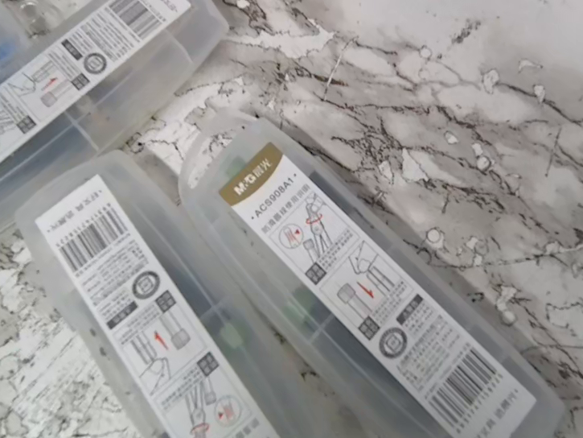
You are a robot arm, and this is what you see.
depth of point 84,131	19.3 cm
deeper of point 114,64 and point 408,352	point 114,64
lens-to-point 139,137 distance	20.9 cm
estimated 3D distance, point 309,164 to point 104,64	8.2 cm
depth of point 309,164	18.1 cm
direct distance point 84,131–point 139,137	2.2 cm
